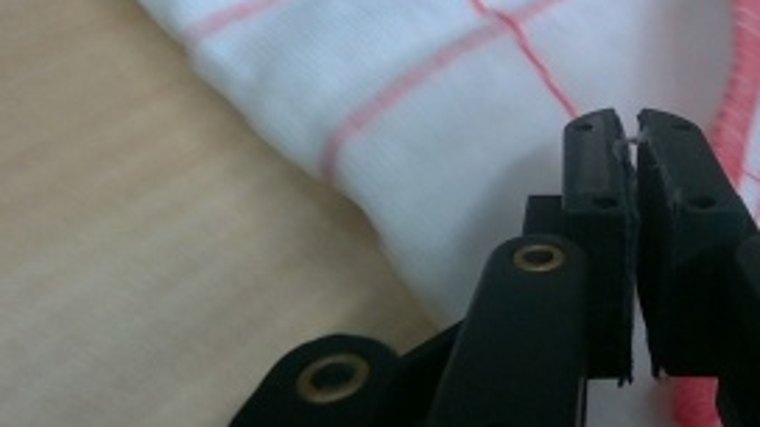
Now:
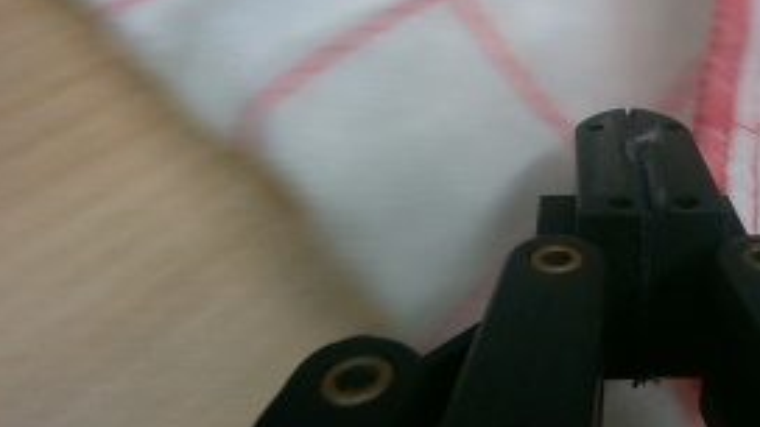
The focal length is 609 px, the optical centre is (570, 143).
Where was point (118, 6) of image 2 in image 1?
[198, 34]
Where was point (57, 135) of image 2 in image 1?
[140, 150]
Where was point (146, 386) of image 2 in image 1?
[225, 385]
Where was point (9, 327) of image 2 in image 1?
[106, 327]
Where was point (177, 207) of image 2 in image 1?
[249, 222]
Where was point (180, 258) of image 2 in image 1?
[252, 269]
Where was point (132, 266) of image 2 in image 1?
[210, 275]
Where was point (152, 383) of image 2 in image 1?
[230, 383]
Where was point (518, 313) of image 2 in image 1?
on the gripper
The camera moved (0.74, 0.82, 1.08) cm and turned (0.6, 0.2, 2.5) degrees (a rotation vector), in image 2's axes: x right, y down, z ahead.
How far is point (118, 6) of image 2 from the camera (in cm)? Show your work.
Same point in image 1: (198, 34)
Lens distortion: small
Corrected for the turn = (198, 34) rotated by (-0.6, -0.2, -2.5) degrees = (191, 57)
Disparity in x = 191 - 118 = 73 px
Pixels from centre = 191 - 570 = -379 px
Depth = (focal length · move right - pixels from centre · move ahead) / disparity = (609 · 0.74 - (-379) · 1.08) / 73 = (450.66 - (-409.32)) / 73 = 859.98 / 73 = 11.8 cm
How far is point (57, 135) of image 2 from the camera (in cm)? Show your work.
Same point in image 1: (140, 150)
Lens distortion: small
Corrected for the turn = (140, 150) rotated by (-0.6, -0.2, -2.5) degrees = (138, 175)
Disparity in x = 138 - 57 = 81 px
Pixels from centre = 138 - 570 = -432 px
Depth = (focal length · move right - pixels from centre · move ahead) / disparity = (609 · 0.74 - (-432) · 1.08) / 81 = (450.66 - (-466.56)) / 81 = 917.22 / 81 = 11.3 cm
